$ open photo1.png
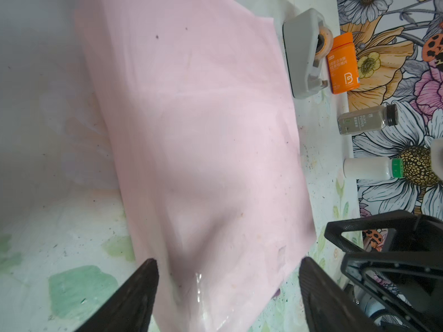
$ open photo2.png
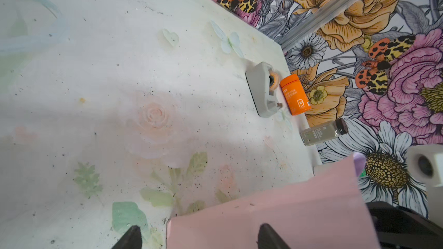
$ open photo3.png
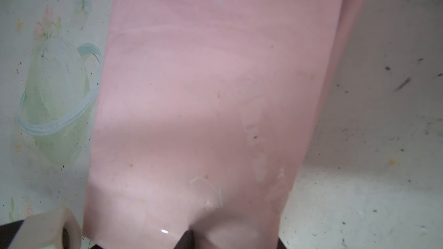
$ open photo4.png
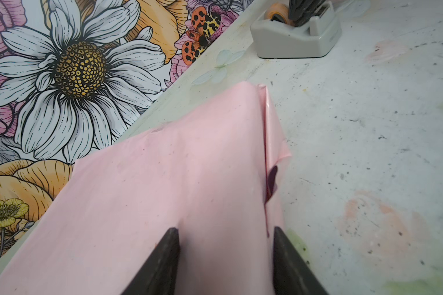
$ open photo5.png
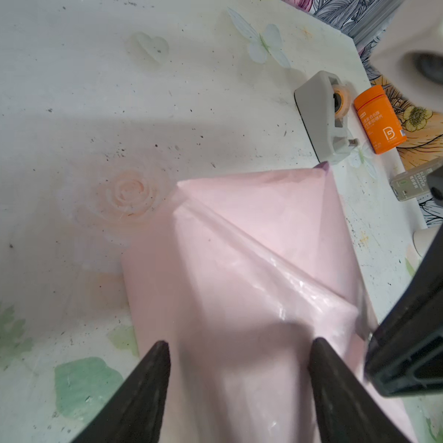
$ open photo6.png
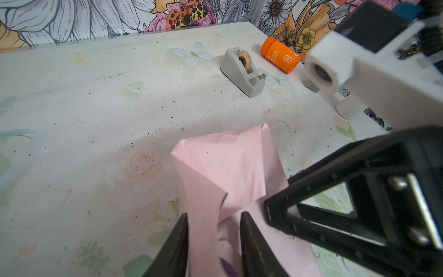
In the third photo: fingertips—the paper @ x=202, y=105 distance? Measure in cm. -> Around 7.2 cm.
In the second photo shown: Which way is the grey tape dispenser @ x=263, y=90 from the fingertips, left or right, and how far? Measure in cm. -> 15.1 cm right.
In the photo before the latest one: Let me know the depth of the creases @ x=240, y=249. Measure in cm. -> Around 8.7 cm.
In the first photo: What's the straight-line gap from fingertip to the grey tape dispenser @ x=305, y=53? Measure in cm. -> Around 31.8 cm.
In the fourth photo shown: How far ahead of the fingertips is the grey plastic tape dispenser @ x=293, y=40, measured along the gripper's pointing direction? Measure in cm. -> Around 22.0 cm.
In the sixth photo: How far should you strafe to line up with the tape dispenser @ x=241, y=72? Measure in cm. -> 6.5 cm right.
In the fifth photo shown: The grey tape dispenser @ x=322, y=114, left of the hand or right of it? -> Right.
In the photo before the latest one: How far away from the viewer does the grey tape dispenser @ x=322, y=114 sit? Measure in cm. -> Around 35.1 cm.
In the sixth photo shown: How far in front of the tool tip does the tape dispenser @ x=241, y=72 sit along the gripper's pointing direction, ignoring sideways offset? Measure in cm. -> Around 32.3 cm.
